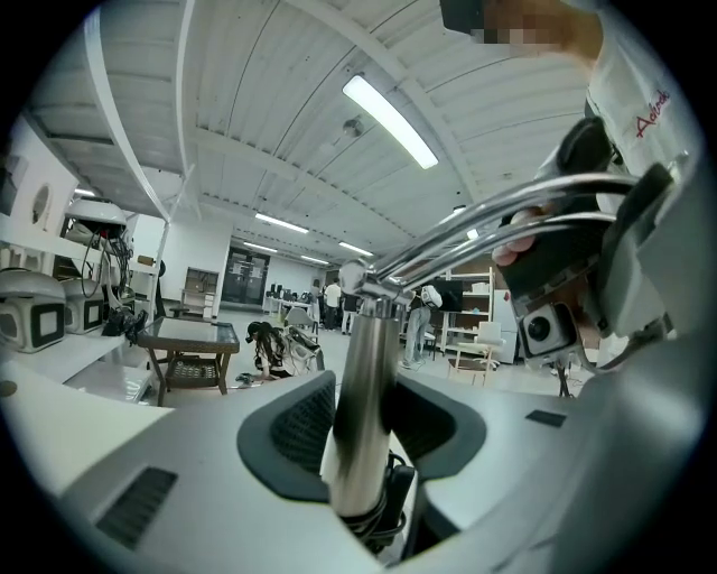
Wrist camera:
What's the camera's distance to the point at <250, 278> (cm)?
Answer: 430.2 cm
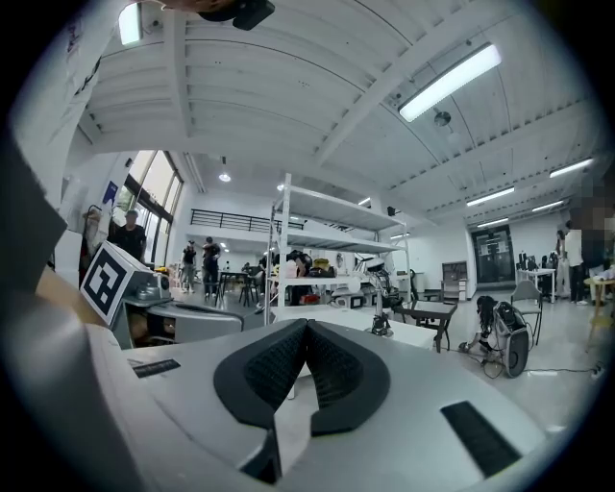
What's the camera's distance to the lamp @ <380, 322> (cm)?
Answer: 56.7 cm
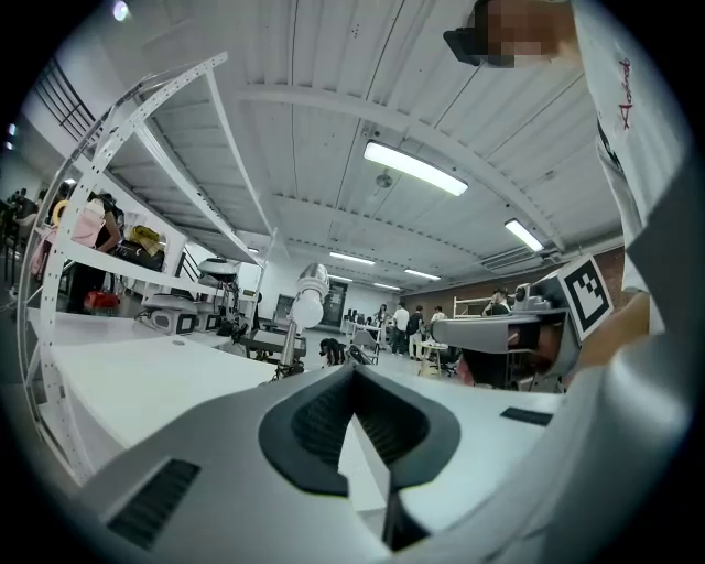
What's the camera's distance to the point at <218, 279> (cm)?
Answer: 110.7 cm
